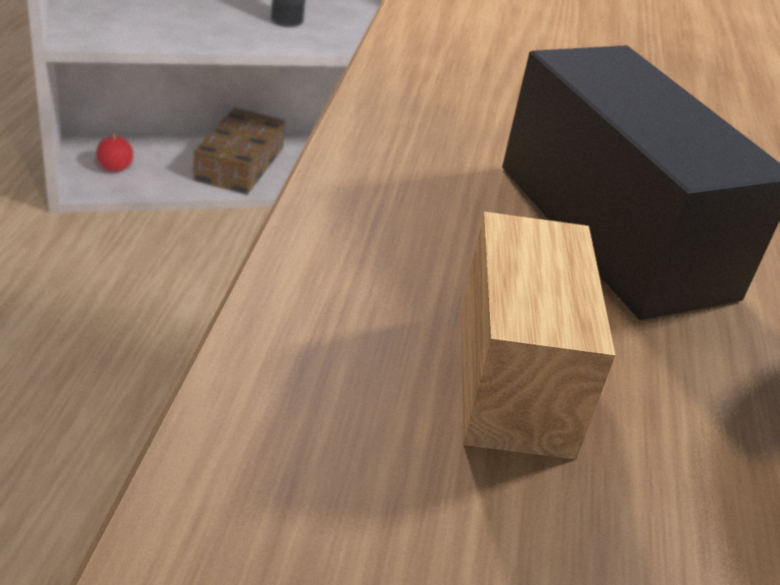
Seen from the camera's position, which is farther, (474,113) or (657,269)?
(474,113)

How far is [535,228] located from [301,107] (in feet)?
5.095

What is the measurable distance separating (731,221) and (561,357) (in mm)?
86

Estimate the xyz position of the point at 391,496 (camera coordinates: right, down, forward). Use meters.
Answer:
(0.000, 0.046, 0.216)

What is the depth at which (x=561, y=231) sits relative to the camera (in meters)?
0.249

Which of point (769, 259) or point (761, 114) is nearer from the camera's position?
point (769, 259)

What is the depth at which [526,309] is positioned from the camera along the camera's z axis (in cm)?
22.1

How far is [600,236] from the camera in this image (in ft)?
0.955

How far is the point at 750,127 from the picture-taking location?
15.50 inches

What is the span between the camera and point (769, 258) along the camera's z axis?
0.317m

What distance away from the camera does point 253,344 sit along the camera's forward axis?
25.0 cm

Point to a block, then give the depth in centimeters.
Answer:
(533, 337), 21.3 centimeters

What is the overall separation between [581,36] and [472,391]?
0.270 m

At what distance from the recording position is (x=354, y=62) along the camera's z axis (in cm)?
39.2

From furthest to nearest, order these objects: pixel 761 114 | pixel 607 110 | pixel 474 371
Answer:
pixel 761 114
pixel 607 110
pixel 474 371

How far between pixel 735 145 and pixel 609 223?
4.2cm

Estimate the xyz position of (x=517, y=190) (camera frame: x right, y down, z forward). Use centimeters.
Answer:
(4.4, -3.5, 32.9)

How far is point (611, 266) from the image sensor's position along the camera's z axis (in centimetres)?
28.8
